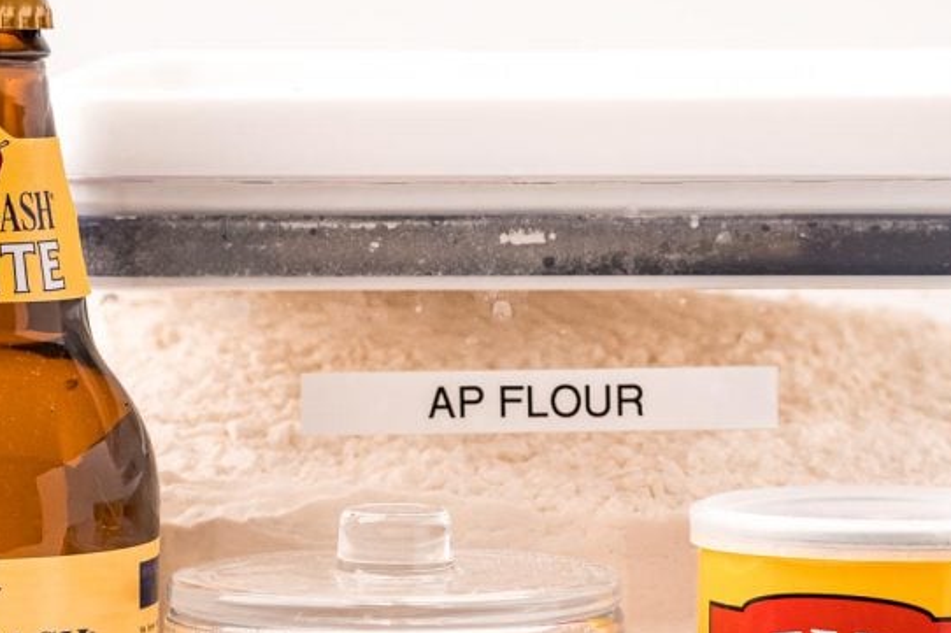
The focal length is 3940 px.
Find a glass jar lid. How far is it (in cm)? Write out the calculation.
Location: (392, 583)
Edge pixels: (171, 586), (616, 577)
Apparent size = √((616 − 171)² + (586 − 577)²) = 445 px
Actual size ≈ 8.5 cm
Depth = focal length × actual size ÷ apparent size = 3940 × 8.5 ÷ 445 = 75.3 cm
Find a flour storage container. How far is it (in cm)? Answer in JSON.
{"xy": [567, 304], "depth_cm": 79.9}
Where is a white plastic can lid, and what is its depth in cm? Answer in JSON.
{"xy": [881, 523], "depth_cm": 72.2}
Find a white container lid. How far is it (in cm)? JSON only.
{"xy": [560, 113], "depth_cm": 78.7}
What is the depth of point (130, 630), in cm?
74.3
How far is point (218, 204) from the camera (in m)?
0.790
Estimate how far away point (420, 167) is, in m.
0.787
